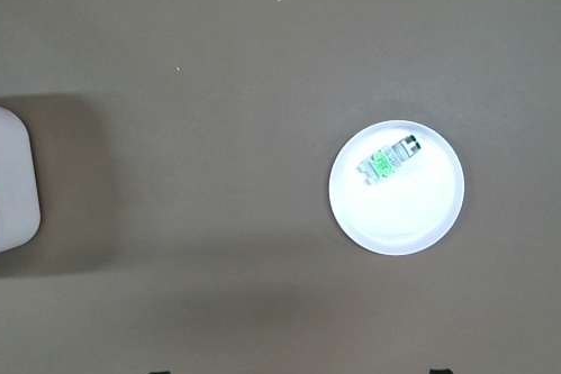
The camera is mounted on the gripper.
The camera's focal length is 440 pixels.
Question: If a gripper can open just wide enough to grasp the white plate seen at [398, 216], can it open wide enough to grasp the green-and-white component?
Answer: yes

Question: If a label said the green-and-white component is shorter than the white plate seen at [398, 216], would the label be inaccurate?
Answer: no

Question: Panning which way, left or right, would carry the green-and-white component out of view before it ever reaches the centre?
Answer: left

